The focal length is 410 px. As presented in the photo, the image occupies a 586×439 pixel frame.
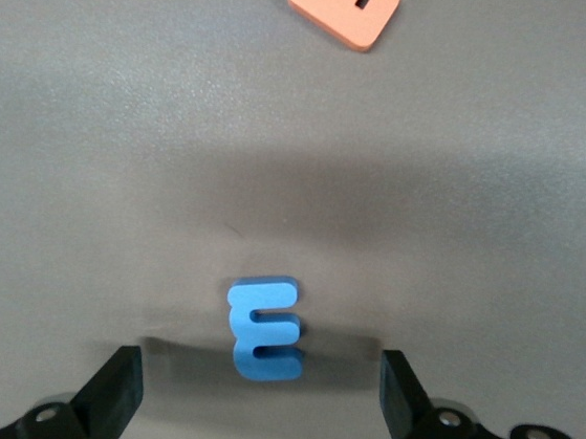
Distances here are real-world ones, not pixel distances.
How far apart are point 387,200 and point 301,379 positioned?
75 mm

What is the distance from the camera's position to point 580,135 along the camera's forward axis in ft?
0.45

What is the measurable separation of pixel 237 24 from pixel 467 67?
0.252 feet

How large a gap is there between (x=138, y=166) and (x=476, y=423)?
0.13 metres

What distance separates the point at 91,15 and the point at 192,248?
85 millimetres

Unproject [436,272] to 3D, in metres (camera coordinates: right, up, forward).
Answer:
(0.051, -0.019, 0.146)

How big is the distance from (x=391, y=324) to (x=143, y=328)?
9.2 cm

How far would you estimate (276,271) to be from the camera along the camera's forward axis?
14.7 cm

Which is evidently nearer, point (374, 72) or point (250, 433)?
point (374, 72)

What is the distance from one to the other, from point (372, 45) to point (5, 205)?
5.48 inches

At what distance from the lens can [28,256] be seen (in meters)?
0.15

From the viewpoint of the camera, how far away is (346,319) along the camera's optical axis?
0.15m

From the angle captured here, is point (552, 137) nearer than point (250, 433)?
Yes

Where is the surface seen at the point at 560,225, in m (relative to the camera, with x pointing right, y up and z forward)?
(0.094, -0.002, 0.143)

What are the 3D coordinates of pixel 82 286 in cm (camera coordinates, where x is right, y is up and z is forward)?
(-7.8, -2.5, 14.8)

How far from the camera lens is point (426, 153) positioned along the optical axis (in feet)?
0.46

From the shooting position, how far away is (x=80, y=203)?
5.60 inches

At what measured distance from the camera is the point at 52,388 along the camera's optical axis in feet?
0.51

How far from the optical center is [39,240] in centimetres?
14.5

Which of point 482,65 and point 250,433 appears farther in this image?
point 250,433

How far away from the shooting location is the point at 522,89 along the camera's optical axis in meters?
0.14
